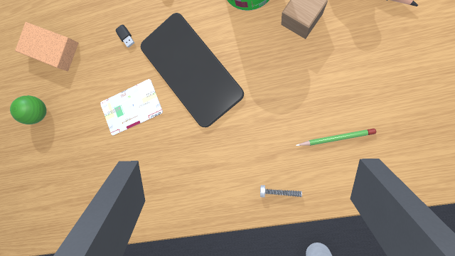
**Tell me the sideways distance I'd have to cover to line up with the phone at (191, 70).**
left: 57 mm

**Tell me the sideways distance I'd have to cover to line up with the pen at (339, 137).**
right: 129 mm

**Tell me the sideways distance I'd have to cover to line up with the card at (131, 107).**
left: 146 mm

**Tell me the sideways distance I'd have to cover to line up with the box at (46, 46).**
left: 273 mm

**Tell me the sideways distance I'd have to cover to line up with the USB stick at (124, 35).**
left: 155 mm

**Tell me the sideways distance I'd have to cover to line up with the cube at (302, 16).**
right: 79 mm

